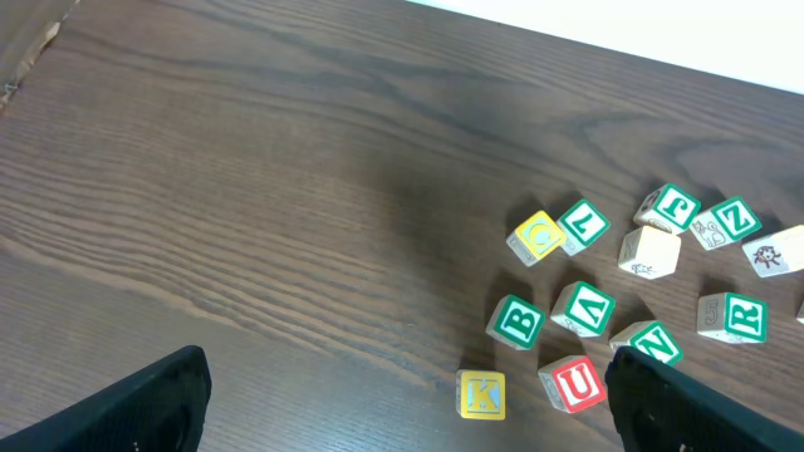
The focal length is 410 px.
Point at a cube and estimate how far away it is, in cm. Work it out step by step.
Pixel: (570, 381)
Edge pixels: (548, 396), (595, 373)
Apparent size = sqrt((595 - 548)^2 + (396 - 373)^2) = 52 px
True size ≈ 3.8 cm
Distance from the camera = focal length * true size / apparent size = 410 * 3.8 / 52 = 30.0 cm
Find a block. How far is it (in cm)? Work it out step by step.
Pixel: (651, 246)
Edge pixels: (643, 277), (655, 228)
Apparent size = sqrt((655 - 643)^2 + (277 - 228)^2) = 50 px
True size ≈ 4.0 cm
Distance from the camera = focal length * true size / apparent size = 410 * 4.0 / 50 = 32.8 cm
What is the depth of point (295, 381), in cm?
30.8
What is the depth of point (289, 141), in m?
0.369
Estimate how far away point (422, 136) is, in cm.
37.2
